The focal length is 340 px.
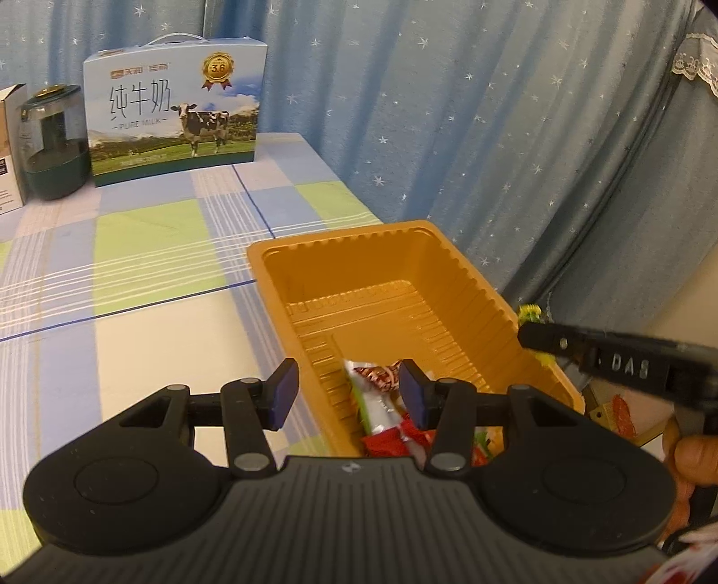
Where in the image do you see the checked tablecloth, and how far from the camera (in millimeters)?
(135, 279), 306 millimeters

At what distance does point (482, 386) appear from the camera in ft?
1.027

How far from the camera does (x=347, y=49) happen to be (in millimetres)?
579

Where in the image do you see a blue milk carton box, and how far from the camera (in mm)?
[175, 112], 398 mm

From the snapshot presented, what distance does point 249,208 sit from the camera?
431mm

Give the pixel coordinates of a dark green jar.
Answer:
(54, 144)

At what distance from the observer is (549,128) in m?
0.758

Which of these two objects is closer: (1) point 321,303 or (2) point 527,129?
(1) point 321,303

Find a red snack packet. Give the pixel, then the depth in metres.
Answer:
(377, 375), 0.262 metres

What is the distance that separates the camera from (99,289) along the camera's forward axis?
283 millimetres

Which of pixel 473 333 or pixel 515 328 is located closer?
pixel 515 328

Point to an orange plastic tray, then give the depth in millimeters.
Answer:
(453,265), 350 millimeters

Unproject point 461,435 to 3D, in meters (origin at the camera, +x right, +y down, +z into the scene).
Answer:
(0.026, 0.035, 0.068)

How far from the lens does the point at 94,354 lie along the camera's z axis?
236 millimetres

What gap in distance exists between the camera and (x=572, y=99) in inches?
26.71

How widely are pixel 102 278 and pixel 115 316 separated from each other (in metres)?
0.058

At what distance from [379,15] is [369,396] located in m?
0.701

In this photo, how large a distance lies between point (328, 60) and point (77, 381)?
2.312 ft

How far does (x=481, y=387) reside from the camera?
31.1cm

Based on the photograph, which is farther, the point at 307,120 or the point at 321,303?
the point at 307,120

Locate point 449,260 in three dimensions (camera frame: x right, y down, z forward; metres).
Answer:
(0.108, -0.026, 0.354)

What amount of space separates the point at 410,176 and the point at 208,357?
2.345ft
